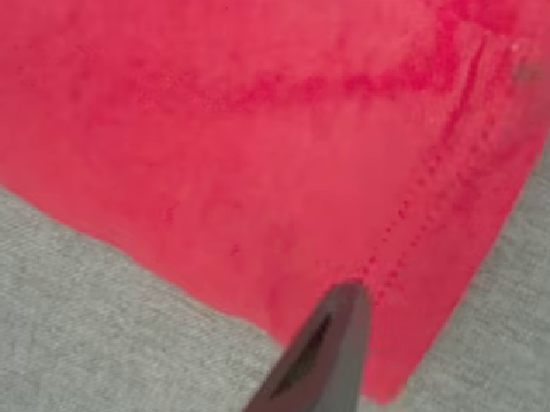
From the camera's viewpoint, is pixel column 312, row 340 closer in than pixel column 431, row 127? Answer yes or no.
yes
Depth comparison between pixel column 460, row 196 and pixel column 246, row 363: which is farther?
From the camera's viewpoint, the farther of pixel column 460, row 196 and pixel column 246, row 363 is pixel column 246, row 363.
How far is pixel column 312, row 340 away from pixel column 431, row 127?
As the crow flies, pixel column 312, row 340 to pixel column 431, row 127 is 5.3 cm.
